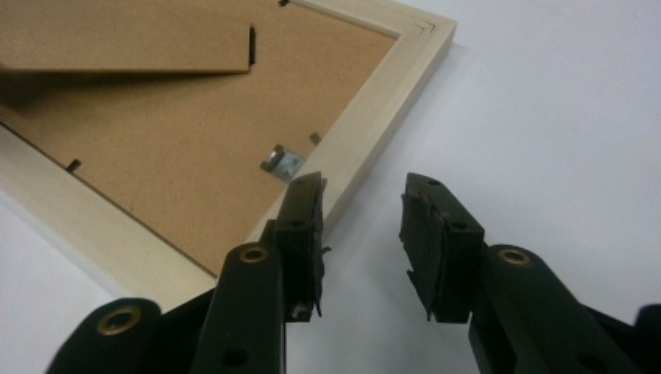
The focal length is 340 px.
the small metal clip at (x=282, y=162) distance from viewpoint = 6.0 inches
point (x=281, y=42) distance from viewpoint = 7.6 inches
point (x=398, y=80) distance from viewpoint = 6.7 inches
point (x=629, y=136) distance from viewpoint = 6.6 inches
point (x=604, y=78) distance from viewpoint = 7.3 inches
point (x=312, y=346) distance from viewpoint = 5.2 inches
